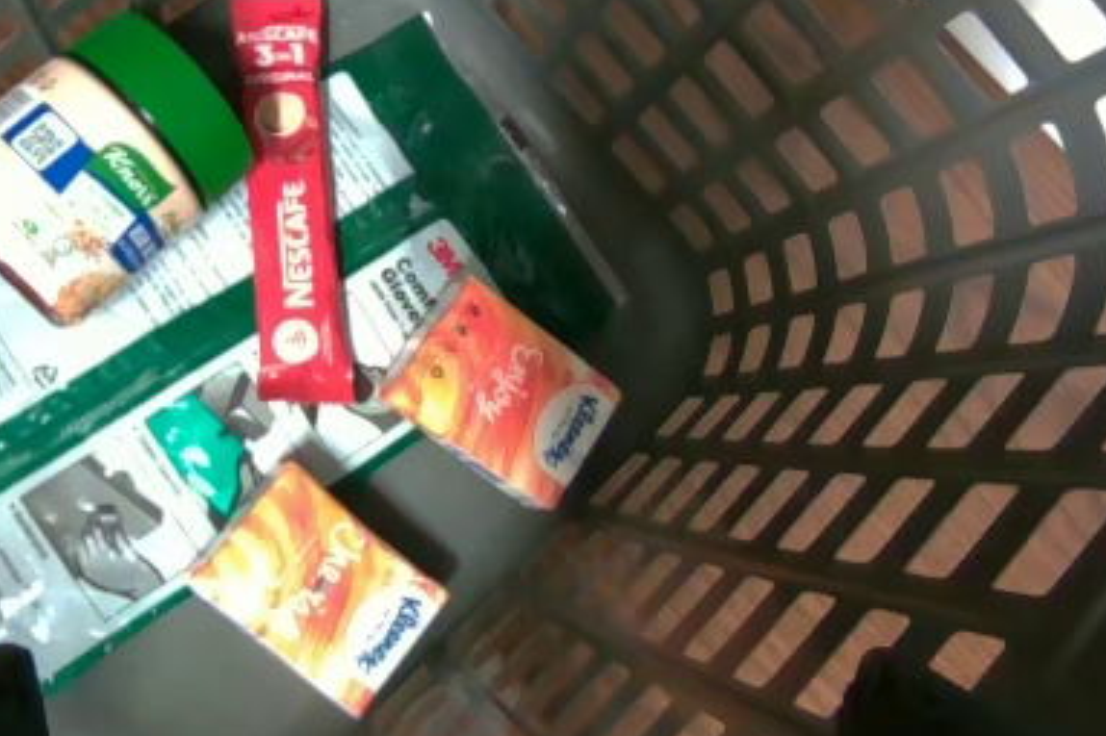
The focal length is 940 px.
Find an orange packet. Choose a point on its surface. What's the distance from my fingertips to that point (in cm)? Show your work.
Where the fingertips would meet: pixel (424, 699), depth ≈ 9.5 cm
Orange packet: pixel (301, 578), depth ≈ 30.5 cm
Ahead = object depth - fingertip depth = 30.5 - 9.5 = 21.0 cm
Right of the fingertips ≈ -4.2 cm
Down from the fingertips ≈ 3.5 cm
Distance = √(ahead² + right² + down²) = √(21.0² + (-4.2)² + 3.5²) = 21.7 cm
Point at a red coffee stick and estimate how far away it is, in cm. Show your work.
Position in the image: (307, 365)
Edges: (252, 202), (330, 196)
Size in the image = √((330 - 252)² + (202 - 196)²) = 78 px
Actual size ≈ 2.8 cm
Depth = focal length · actual size / size in the image = 940 · 2.8 / 78 = 33.7 cm
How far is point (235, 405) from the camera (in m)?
0.330
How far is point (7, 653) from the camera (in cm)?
9.1
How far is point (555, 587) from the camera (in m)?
0.308
